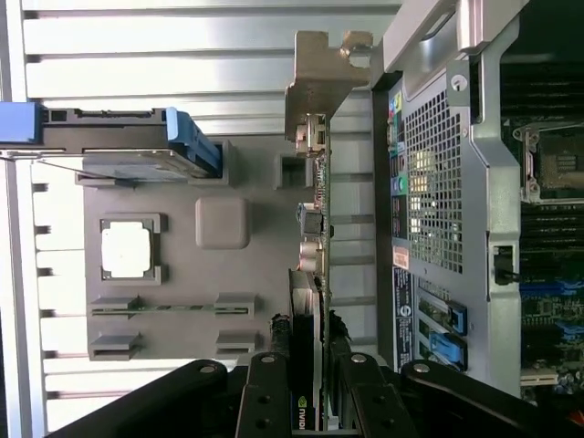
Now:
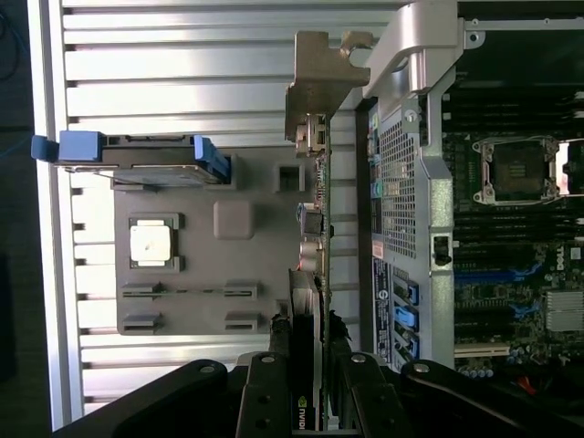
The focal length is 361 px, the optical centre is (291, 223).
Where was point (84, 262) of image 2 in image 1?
[49, 272]
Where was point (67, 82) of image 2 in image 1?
[26, 56]
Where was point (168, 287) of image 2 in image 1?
[148, 303]
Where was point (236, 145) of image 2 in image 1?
[230, 132]
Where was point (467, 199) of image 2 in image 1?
hidden
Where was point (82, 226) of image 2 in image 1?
[46, 229]
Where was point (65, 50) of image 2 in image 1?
[24, 18]
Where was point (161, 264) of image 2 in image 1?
[140, 274]
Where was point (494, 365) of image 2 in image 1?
[537, 395]
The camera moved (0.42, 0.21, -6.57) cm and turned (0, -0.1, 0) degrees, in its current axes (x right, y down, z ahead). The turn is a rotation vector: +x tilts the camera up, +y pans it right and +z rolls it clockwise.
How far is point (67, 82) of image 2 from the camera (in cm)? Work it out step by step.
In image 1: (26, 56)
Lens distortion: small
Corrected for the turn = (26, 56) rotated by (0, 0.1, 0) degrees = (27, 56)
Shift in x = 27 - 67 = -40 px
Pixels from centre = 27 - 291 = -264 px
Depth = (focal length × move right - pixels from centre × move ahead) / shift = (361 × 0.42 - (-264) × (-6.57)) / (-40) = (151.62 - 1734.48) / (-40) = -1582.86 / (-40) = 39.6 cm
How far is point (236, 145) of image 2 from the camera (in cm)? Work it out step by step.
In image 1: (230, 132)
Lens distortion: small
Corrected for the turn = (230, 132) rotated by (0, 0.1, 0) degrees = (231, 132)
Shift in y = 132 - 145 = -13 px
Pixels from centre = 132 - 223 = -91 px
Depth = (focal length × move down - pixels from centre × move ahead) / shift = (361 × 0.21 - (-91) × (-6.57)) / (-13) = (75.81 - 597.87) / (-13) = -522.06 / (-13) = 40.2 cm
